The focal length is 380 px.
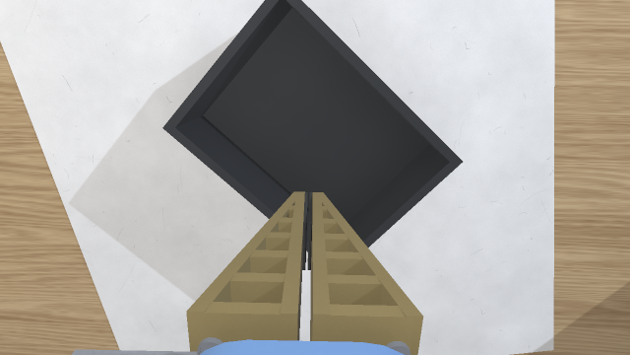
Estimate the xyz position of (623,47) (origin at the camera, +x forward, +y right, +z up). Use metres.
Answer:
(0.291, 0.234, 0.098)

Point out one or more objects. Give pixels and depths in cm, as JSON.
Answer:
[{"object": "bin", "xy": [309, 124], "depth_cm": 31.6}]

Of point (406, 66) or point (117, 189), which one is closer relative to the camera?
point (406, 66)

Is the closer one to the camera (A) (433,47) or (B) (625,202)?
(A) (433,47)

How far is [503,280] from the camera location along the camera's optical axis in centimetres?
35.3

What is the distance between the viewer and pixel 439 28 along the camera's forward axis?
29.3cm

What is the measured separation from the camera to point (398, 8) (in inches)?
11.42

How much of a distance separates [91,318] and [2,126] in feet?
0.65

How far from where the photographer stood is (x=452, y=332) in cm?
37.2

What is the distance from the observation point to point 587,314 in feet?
1.18

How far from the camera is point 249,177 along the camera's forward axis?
292 mm

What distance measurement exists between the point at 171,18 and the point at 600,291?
44.1 centimetres

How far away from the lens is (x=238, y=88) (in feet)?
1.02

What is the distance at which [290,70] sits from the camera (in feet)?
1.00

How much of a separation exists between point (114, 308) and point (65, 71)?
22.7cm

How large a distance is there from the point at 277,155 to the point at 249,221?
0.07m

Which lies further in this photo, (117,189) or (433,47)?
(117,189)

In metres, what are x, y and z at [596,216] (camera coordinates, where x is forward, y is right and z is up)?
(0.331, 0.242, -0.034)
